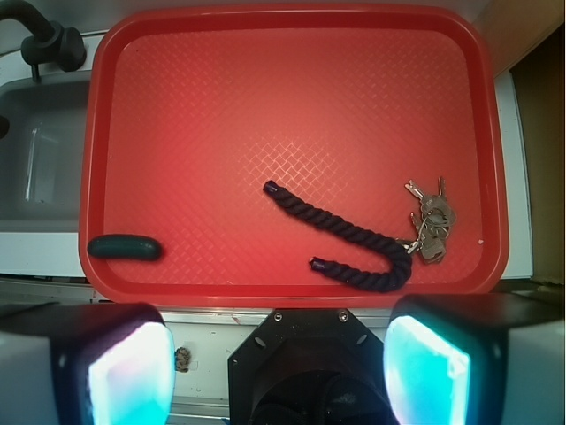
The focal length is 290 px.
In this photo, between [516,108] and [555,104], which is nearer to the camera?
[555,104]

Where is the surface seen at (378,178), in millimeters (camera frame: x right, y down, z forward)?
(109, -38, 287)

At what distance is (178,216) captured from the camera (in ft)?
0.958

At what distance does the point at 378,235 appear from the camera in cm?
27.0

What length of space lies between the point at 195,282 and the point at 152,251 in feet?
0.168

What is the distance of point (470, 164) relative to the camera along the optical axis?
28.3cm

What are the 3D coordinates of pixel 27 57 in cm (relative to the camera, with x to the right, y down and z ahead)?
(-27.1, -17.9, 29.5)

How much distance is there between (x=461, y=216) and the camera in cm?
27.8

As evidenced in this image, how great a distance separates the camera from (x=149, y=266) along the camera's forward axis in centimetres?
28.8

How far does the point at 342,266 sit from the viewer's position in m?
0.272

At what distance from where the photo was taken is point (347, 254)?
0.917ft

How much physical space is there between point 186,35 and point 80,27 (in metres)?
0.135

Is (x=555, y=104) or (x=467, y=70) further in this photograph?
(x=467, y=70)

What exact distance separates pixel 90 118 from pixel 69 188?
79mm

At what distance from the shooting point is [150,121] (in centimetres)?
30.4

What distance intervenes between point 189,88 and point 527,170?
0.369 m

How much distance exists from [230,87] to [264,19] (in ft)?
0.274

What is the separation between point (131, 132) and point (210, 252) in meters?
0.154

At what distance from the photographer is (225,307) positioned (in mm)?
283

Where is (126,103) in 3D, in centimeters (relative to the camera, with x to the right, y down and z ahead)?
(-15.5, -12.3, 30.8)
